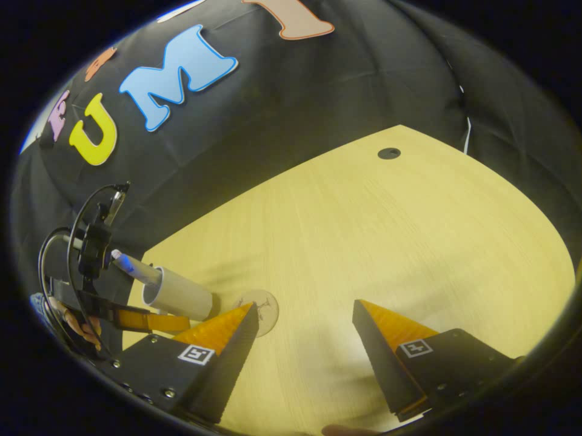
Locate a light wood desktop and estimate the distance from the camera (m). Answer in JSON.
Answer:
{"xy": [396, 242], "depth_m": 0.237}

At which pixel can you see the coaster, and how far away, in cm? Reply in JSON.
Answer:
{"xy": [266, 309], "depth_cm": 25.5}

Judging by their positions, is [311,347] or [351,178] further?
[351,178]

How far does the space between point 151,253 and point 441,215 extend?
96.7 cm

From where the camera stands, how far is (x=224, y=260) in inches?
15.63

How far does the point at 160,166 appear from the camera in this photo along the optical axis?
521mm

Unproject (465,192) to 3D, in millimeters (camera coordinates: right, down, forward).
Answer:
(281, -51, 218)

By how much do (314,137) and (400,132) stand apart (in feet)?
0.804

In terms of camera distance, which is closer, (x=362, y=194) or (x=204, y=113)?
(x=362, y=194)

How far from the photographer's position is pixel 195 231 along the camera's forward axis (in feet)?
1.918

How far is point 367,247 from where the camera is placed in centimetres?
25.6

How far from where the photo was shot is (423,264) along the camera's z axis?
7.60 inches

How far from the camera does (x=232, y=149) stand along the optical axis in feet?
1.655

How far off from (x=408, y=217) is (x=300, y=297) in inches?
8.15

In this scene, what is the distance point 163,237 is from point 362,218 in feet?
2.623

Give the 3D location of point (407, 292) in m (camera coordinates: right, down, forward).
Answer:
(0.134, 0.098, 0.182)

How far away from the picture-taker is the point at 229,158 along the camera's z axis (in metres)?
0.522

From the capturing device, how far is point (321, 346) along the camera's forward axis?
181 mm

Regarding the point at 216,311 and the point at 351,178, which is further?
the point at 351,178
